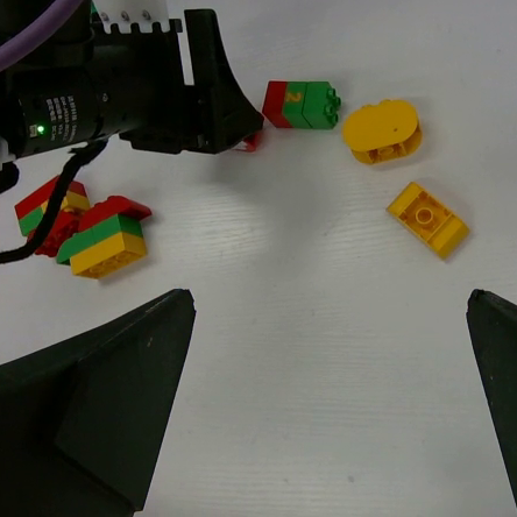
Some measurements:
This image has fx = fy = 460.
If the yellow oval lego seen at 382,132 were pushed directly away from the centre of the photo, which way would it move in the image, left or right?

right

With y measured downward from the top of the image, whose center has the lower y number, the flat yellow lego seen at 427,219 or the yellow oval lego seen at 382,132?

the yellow oval lego

